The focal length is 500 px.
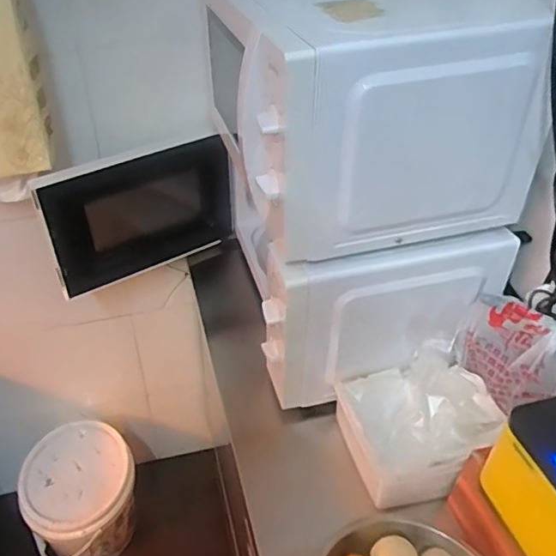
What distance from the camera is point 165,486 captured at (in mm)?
1542

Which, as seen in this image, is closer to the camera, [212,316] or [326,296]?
[326,296]

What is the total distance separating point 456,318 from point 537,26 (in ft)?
1.188

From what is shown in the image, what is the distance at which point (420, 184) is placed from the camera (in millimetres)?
566

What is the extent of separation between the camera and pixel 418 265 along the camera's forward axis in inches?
25.19

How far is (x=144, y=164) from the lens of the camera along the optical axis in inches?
33.62

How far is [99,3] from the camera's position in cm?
76.3

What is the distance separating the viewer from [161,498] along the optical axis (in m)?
1.523

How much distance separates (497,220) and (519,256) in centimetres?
8.1

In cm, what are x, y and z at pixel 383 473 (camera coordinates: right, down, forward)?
(11.7, 21.9, 62.9)

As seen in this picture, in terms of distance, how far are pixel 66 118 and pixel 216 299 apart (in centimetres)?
48.8

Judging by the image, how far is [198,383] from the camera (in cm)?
138.4

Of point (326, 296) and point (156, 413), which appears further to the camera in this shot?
point (156, 413)

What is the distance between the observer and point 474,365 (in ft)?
2.355

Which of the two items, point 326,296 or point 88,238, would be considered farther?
point 88,238

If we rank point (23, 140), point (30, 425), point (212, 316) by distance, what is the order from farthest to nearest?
point (30, 425) > point (212, 316) > point (23, 140)

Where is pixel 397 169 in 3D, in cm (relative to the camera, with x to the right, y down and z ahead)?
(12.4, -11.6, 54.0)

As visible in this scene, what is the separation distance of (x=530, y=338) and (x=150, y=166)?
2.044 feet

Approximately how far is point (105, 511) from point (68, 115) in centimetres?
93.3

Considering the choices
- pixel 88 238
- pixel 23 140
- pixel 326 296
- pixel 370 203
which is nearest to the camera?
pixel 370 203

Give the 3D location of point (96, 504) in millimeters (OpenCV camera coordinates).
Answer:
(-438, 536, 1236)

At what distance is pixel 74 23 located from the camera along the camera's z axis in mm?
746

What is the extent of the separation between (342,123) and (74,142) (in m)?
0.591
